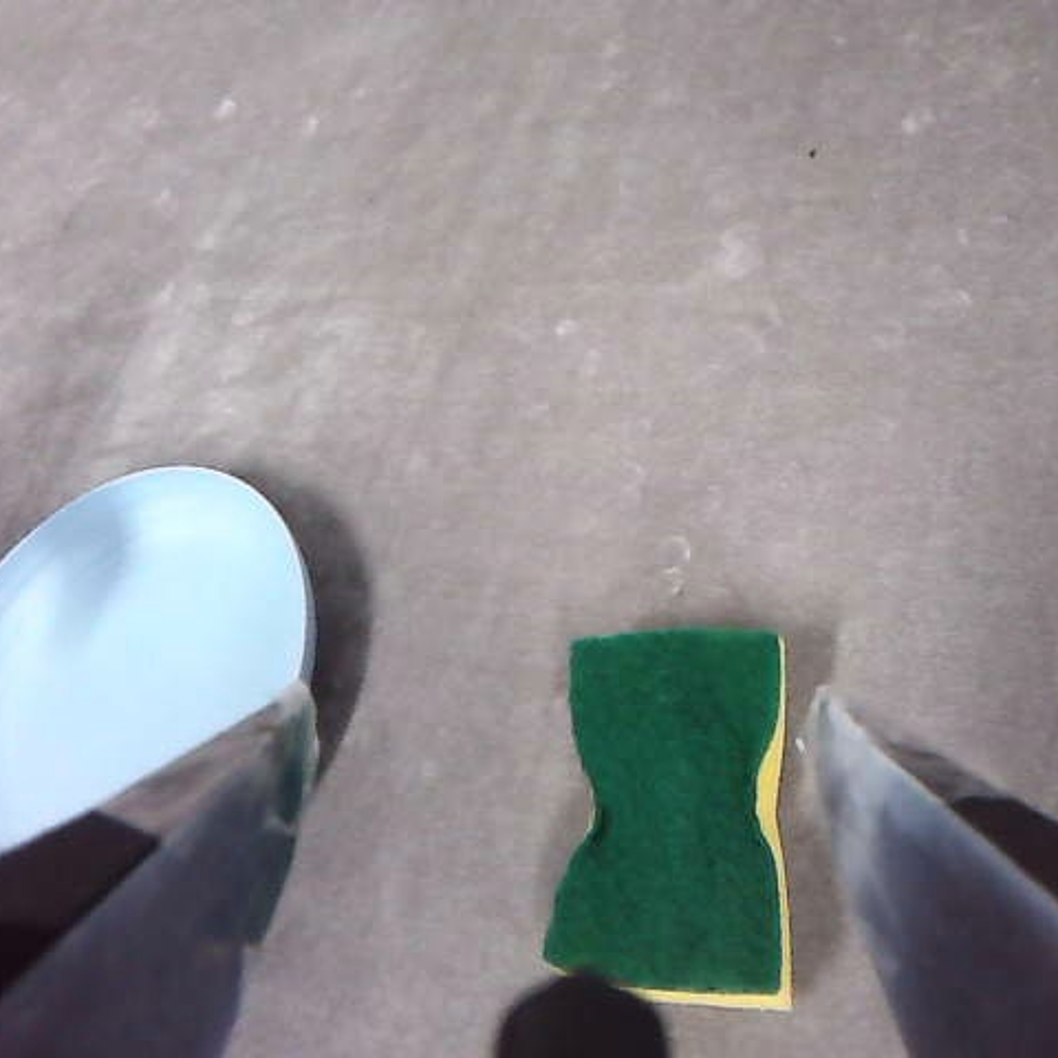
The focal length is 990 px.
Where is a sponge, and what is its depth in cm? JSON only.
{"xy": [679, 807], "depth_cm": 28.2}
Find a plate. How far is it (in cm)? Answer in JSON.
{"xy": [111, 664], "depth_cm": 43.1}
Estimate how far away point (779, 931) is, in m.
0.263
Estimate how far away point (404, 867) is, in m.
0.343
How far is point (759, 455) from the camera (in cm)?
35.9
